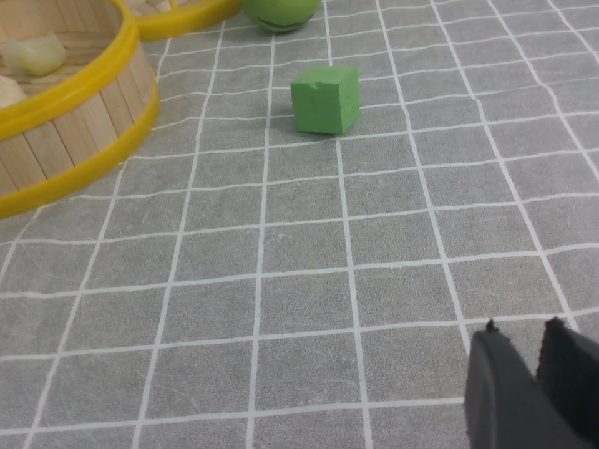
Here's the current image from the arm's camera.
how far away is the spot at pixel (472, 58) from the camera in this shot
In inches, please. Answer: 17.3 inches
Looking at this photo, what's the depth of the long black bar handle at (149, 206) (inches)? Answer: This photo doesn't show any long black bar handle.
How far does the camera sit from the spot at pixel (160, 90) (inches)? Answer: 18.2 inches
